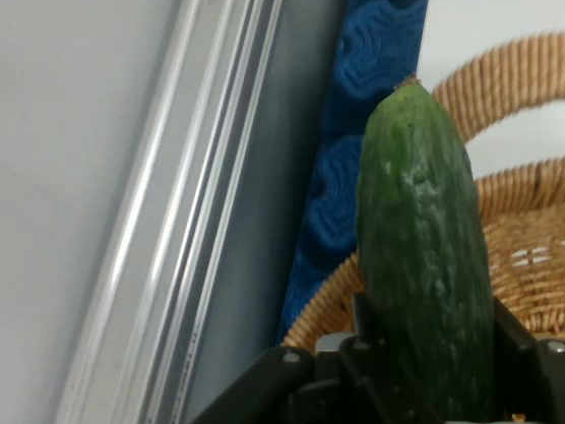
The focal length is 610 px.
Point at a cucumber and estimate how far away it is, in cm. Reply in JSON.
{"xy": [423, 252], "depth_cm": 14.1}
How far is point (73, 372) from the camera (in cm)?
39.3
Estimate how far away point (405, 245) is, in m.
0.142
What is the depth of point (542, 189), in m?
0.232
